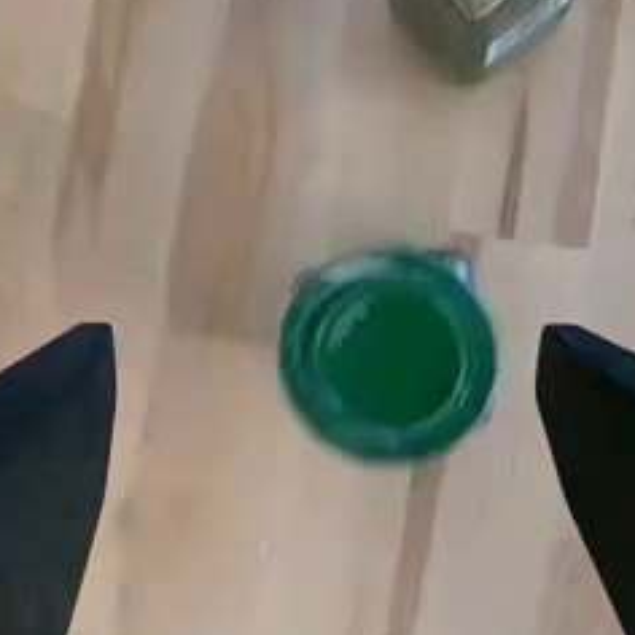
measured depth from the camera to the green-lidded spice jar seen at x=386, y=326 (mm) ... 177
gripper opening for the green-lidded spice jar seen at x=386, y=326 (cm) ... 4.3
